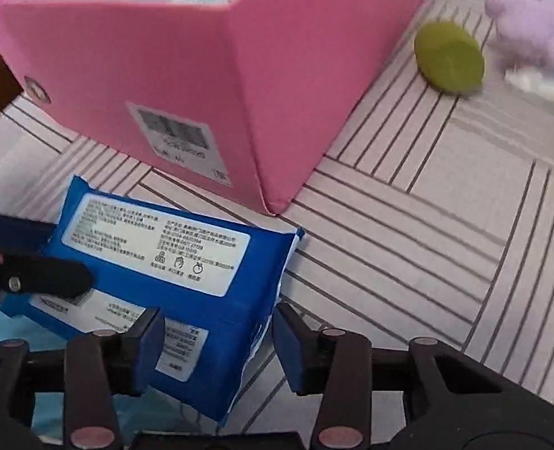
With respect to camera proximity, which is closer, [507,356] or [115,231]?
[507,356]

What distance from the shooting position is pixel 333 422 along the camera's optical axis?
64mm

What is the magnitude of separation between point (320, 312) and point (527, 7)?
0.21 metres

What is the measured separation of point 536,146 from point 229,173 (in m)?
0.17

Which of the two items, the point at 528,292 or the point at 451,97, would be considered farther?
the point at 451,97

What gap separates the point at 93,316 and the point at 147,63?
109mm

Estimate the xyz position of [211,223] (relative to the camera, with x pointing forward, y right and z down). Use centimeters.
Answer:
(17.6, -2.7, -0.1)

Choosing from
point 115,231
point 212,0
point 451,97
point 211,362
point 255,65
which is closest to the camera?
point 255,65

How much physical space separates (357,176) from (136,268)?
113 mm

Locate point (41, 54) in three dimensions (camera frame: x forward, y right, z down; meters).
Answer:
(0.179, -0.118, -0.089)

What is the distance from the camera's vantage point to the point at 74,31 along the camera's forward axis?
0.479 ft

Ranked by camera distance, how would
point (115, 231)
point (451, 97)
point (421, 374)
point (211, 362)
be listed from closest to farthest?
point (421, 374), point (211, 362), point (115, 231), point (451, 97)

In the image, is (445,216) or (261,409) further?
(445,216)

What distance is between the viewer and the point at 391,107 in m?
0.23

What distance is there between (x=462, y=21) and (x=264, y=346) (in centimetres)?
27.1

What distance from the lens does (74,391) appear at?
0.07 meters

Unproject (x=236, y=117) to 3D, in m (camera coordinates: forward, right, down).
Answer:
(0.144, -0.014, -0.038)

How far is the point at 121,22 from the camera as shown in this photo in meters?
0.13

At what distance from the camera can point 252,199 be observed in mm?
192

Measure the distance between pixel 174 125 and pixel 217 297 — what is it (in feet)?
0.24

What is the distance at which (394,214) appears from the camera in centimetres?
19.1

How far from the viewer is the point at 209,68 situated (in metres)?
0.13

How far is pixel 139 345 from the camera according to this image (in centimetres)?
9.5
